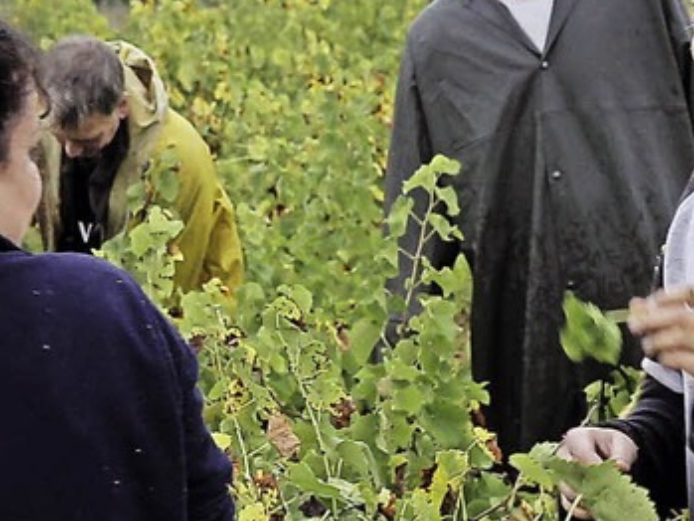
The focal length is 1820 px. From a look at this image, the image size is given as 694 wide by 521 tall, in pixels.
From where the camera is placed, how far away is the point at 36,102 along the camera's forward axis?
1697mm

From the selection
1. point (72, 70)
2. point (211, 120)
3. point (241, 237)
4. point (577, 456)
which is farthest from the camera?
point (211, 120)

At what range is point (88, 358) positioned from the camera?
5.22 ft

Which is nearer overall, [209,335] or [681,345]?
[681,345]

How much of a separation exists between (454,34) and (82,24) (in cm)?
701

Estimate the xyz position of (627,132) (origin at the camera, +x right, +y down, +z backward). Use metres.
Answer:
(0.57, -0.26, -3.72)

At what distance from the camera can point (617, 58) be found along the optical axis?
3711mm

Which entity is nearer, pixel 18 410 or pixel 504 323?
pixel 18 410

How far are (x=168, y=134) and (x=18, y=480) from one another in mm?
2380

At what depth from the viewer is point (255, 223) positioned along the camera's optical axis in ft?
14.1

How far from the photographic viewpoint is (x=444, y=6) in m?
3.87

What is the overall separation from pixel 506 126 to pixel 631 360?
56 cm

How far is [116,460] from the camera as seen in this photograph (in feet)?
5.29

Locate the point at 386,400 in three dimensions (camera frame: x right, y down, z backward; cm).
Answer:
(6, 21, -267)

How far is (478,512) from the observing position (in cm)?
242

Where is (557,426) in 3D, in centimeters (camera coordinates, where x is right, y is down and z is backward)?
(45, 35, -390)

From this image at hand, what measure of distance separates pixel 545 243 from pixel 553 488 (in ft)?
5.53

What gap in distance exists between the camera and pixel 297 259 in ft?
15.0

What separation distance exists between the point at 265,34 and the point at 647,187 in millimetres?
6393

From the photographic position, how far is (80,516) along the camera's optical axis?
5.24ft

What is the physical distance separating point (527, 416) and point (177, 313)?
0.78 metres

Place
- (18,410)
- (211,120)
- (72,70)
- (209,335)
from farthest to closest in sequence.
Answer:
(211,120) → (72,70) → (209,335) → (18,410)
